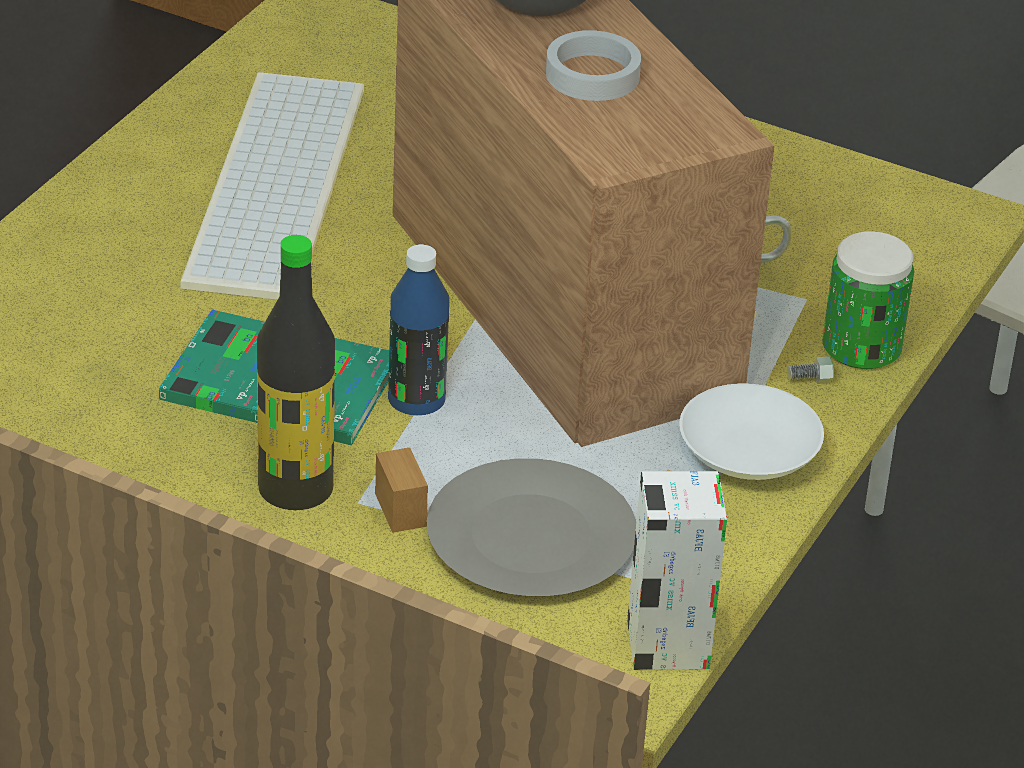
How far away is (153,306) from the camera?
3.28 metres

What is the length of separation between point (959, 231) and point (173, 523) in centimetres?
109.7

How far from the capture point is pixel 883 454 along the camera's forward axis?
442.8 cm

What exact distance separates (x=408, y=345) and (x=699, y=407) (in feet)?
1.03

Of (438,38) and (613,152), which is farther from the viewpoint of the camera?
(438,38)

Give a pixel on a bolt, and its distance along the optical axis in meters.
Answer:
(813, 370), 3.214 meters

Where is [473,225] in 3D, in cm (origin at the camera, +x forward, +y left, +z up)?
(322.5, 4.1, 17.0)

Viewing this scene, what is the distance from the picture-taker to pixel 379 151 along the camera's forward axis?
3.54 meters

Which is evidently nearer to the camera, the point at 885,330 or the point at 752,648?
the point at 885,330

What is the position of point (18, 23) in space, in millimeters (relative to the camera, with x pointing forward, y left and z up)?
(5485, 899, 657)

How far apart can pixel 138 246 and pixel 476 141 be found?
443 mm

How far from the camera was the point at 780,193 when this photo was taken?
3.51m

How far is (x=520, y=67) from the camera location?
309.0 cm

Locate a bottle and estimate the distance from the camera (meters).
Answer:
(418, 336), 3.086 meters

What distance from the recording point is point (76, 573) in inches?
115.06

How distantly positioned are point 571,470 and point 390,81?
0.77m

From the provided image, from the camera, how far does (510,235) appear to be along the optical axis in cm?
314.1

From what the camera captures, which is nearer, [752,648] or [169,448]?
[169,448]

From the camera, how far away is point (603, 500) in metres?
3.04
